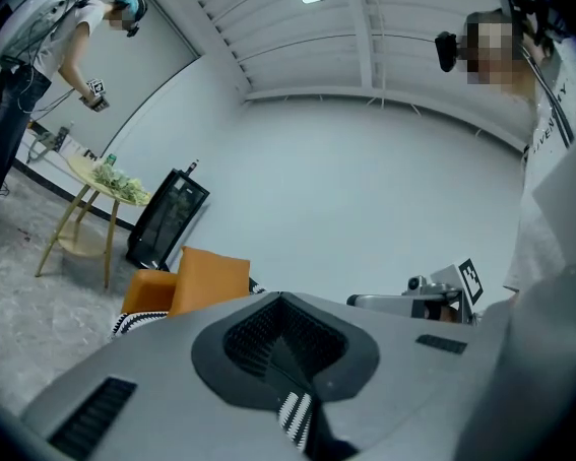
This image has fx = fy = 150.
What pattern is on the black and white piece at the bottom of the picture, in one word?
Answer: Striped
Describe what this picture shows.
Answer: A tilted wide-angle view of a room with a pale wall, two people at the sides, a small round table, a dark cabinet and an orange seat, with a large grey surface with a dark recess in the foreground.
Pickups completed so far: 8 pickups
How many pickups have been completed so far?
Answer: 8 pickups have been completed so far.
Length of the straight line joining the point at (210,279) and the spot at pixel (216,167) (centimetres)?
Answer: roughly 155.3 cm
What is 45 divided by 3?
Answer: It is 15
